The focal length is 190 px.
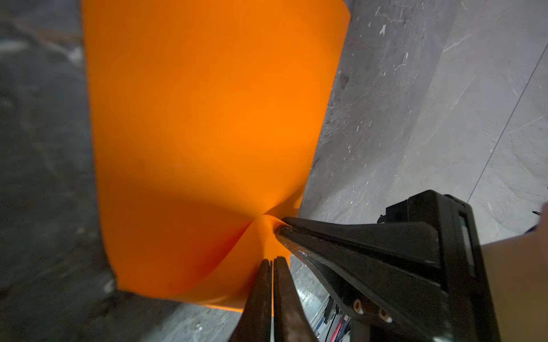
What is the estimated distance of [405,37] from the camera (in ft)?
0.651

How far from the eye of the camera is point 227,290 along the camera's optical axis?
0.079 metres

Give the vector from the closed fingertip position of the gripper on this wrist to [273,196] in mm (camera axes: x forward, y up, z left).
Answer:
(6, 34, -1)

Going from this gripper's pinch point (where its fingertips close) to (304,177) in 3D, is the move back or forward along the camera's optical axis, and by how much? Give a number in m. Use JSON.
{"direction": "forward", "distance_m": 0.025}

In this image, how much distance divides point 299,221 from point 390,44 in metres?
0.167

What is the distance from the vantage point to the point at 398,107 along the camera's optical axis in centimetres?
28.8

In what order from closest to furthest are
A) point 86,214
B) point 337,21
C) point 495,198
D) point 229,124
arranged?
point 86,214, point 229,124, point 337,21, point 495,198

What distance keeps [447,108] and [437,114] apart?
0.99 inches

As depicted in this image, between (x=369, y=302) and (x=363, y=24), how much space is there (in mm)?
155

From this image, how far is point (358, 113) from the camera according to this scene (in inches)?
6.45

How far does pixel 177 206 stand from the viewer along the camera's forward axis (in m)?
0.062

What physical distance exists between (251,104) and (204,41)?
0.93 inches

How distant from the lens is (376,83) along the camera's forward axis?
175 millimetres

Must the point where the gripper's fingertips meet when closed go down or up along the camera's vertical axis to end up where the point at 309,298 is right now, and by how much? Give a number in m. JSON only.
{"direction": "down", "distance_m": 0.111}

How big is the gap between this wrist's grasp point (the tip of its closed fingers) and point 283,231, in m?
0.020

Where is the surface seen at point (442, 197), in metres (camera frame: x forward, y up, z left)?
(0.110, -0.019, -0.098)

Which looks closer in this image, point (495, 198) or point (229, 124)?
point (229, 124)

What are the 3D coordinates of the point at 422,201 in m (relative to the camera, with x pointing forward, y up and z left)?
(0.116, -0.022, -0.090)

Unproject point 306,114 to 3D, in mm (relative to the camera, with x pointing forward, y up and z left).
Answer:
(99, 23, -17)

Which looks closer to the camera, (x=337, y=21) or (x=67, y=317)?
(x=67, y=317)

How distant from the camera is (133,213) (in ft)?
0.174

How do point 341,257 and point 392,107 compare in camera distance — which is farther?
point 392,107

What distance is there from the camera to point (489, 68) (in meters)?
0.481

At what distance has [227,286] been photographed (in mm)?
79

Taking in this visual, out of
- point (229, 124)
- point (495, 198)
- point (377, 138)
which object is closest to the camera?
point (229, 124)

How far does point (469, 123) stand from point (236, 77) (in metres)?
0.708

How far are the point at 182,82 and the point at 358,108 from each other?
5.75 inches
